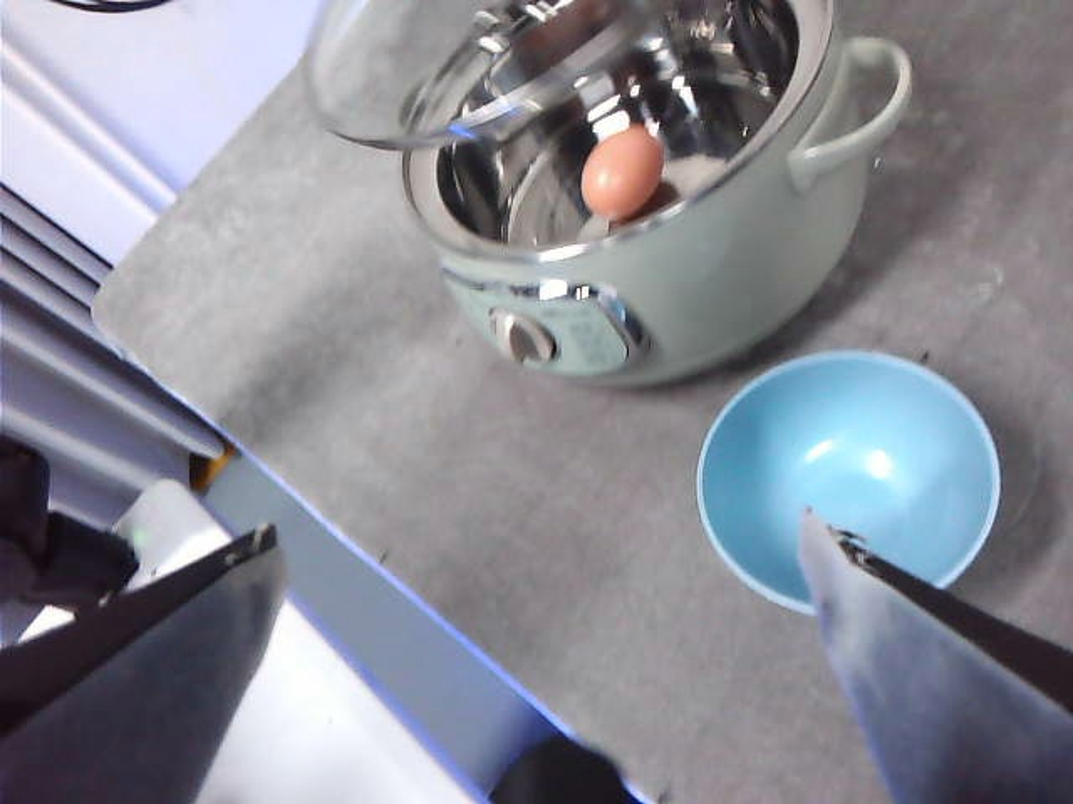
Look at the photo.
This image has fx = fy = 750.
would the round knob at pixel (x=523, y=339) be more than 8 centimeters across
nope
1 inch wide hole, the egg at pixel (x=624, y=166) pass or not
nope
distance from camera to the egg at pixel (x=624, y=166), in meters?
0.428 meters
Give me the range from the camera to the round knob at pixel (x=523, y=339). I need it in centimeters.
39.1 centimeters
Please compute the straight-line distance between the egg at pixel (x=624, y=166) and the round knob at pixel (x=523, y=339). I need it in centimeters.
12.1 centimeters
